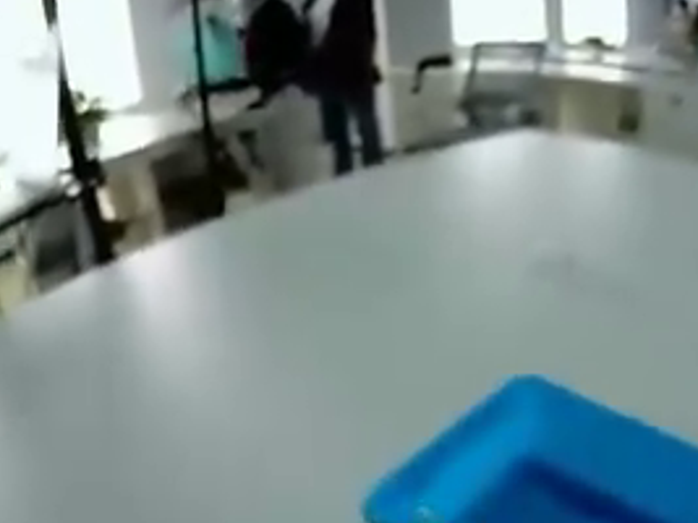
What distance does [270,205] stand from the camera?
83.5 cm

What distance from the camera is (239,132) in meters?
2.202

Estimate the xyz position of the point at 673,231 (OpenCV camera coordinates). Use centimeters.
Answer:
(38.0, -5.0, 57.9)

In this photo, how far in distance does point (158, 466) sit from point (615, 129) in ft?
11.722

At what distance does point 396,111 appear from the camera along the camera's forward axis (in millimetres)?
3494

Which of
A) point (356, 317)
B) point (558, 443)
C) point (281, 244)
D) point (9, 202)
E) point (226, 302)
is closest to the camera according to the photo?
point (558, 443)

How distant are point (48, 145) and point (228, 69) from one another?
1.084 m

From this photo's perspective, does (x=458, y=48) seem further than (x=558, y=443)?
Yes

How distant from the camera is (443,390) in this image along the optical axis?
0.362 m

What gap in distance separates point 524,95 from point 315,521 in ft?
8.179

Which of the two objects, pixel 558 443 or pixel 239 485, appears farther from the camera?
pixel 239 485

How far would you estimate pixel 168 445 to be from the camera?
1.155ft

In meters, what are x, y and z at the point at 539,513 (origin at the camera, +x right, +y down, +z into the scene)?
(0.096, 0.128, 0.248)

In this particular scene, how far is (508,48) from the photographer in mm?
2586

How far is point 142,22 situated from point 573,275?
3.755m

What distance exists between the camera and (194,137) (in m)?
2.044

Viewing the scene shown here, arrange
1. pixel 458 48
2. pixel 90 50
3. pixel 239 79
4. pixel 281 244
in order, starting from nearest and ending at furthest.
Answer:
pixel 281 244 < pixel 239 79 < pixel 90 50 < pixel 458 48

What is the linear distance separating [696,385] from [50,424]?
500mm

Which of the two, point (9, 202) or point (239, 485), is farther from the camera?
point (9, 202)

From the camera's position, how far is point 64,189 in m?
0.748

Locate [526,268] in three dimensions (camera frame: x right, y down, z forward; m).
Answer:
(0.173, 0.004, 0.524)

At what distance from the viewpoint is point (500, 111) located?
2.399 m

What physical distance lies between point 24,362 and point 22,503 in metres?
0.232
